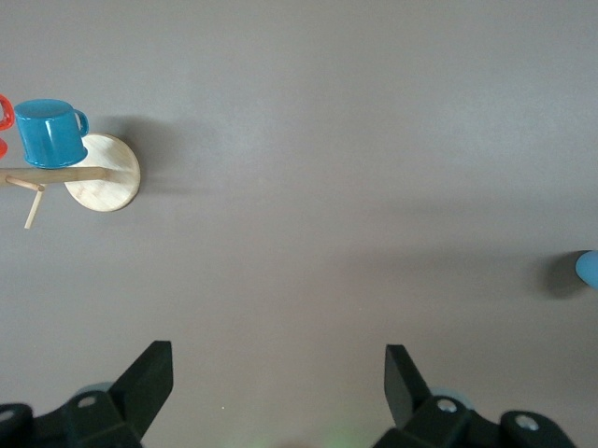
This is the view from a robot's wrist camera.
Does sliding the red mug across to the round wooden mug stand at column 103, row 182 bring it closer to the camera or take it farther from the camera?
[A] farther
[B] closer
Answer: A
Which lateral direction should the round wooden mug stand at column 103, row 182 be displaced in so that it is horizontally centred in the frame, the camera remaining stationary?
[A] right
[B] left
Answer: A
Is the blue cup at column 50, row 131 less wide than 20cm?
[A] Yes
[B] No
Answer: A
